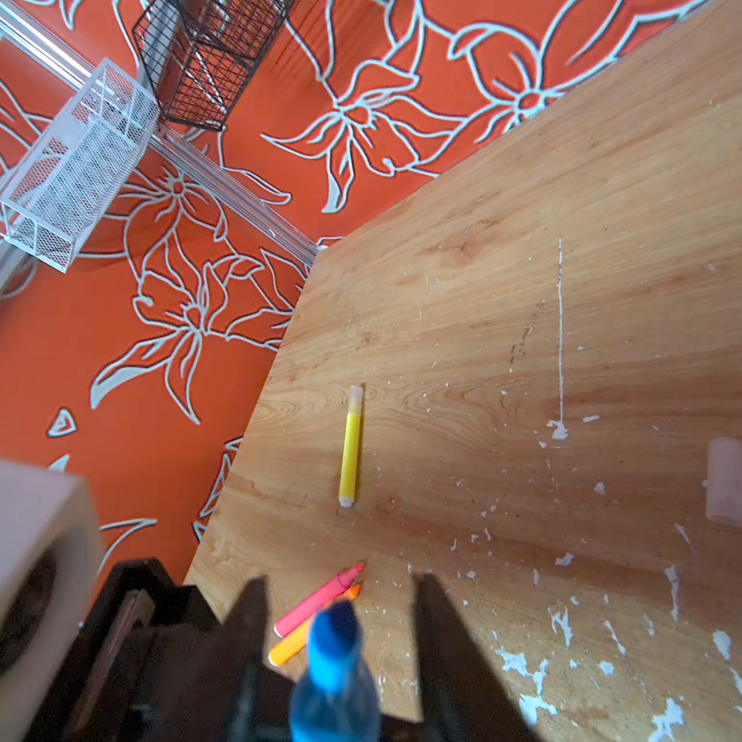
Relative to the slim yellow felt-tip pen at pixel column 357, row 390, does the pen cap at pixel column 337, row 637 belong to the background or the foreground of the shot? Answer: The foreground
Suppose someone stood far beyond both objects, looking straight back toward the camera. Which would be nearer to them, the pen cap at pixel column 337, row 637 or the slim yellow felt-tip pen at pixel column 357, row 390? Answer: The slim yellow felt-tip pen
